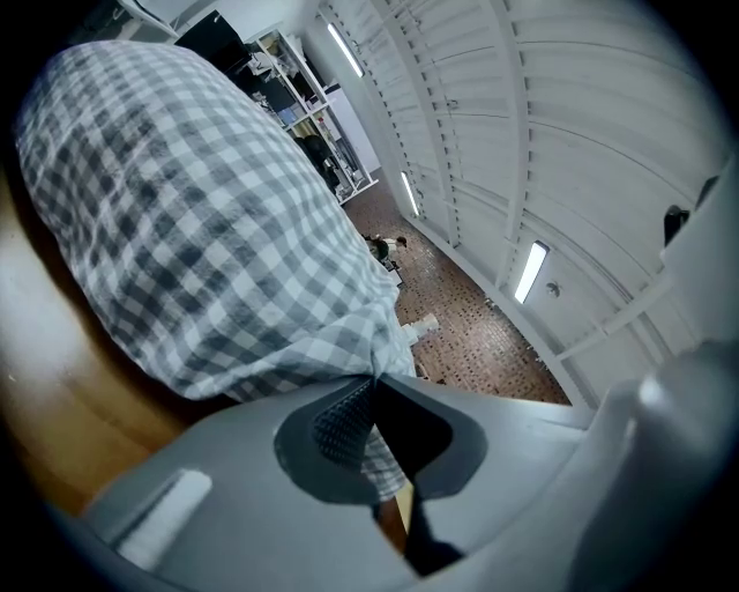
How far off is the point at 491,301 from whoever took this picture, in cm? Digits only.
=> 284.5
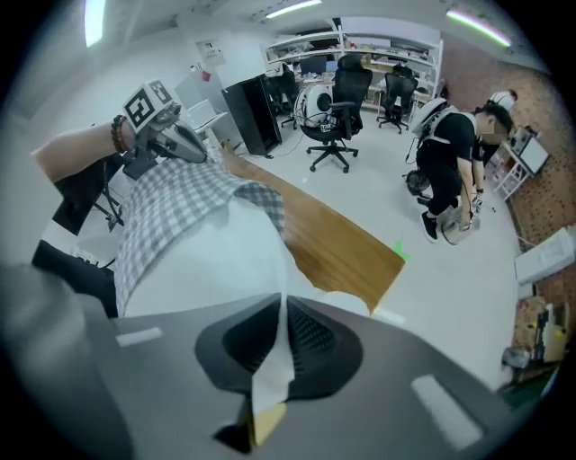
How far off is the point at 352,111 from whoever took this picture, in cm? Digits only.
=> 91.0
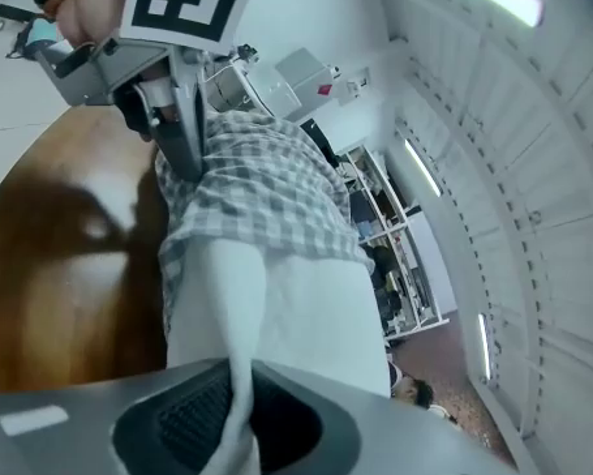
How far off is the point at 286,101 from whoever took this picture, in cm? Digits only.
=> 144.6
